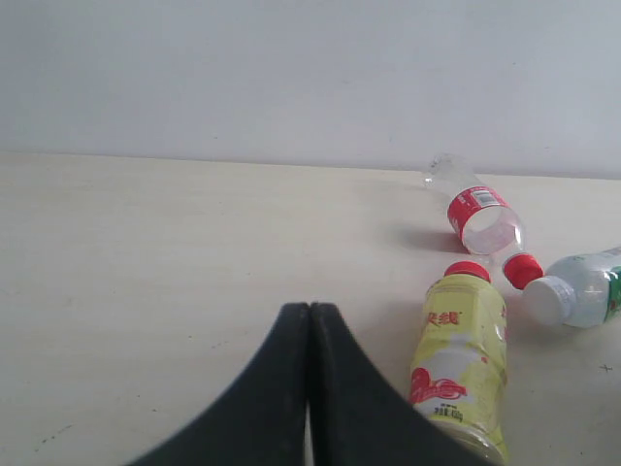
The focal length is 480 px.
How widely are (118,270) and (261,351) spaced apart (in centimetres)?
39.5

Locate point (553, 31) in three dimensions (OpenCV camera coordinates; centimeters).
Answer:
(32.8, -24.1, 64.6)

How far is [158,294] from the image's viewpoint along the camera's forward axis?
1.387 ft

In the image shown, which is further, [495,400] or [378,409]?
[495,400]

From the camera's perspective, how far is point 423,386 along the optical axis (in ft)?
0.981

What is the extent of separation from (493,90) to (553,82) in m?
0.087

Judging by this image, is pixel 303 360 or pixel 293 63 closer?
pixel 303 360

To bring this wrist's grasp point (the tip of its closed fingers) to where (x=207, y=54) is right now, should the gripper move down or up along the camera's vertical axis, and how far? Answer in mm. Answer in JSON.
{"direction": "up", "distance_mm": 230}

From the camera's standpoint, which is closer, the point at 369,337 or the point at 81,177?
the point at 369,337

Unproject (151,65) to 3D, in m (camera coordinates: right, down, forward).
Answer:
(-0.197, -0.184, 0.605)

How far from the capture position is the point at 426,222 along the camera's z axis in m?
0.583

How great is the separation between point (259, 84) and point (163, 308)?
0.342 m

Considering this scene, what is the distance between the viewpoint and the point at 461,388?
0.289 m

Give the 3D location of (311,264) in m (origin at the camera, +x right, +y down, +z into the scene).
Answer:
(0.003, 0.054, 0.484)

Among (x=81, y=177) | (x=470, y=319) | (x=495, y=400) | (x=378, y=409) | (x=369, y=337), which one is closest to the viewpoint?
(x=378, y=409)

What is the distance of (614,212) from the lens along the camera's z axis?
664 mm

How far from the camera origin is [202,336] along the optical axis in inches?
15.17

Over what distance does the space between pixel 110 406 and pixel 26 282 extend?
163 mm

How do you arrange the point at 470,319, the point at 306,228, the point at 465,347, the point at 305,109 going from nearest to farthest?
the point at 465,347 → the point at 470,319 → the point at 306,228 → the point at 305,109

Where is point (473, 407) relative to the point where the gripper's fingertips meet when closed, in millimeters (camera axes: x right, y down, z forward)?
(94, 81, 159)

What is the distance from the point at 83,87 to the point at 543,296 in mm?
570

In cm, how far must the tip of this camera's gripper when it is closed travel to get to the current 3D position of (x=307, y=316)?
1.5

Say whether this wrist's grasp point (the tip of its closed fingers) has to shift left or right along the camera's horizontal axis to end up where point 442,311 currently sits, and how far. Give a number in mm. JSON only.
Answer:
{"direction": "right", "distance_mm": 98}

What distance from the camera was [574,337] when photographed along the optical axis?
43.1cm

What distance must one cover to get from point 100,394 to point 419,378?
216mm

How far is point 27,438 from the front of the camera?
297 mm

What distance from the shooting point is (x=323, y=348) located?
0.304 feet
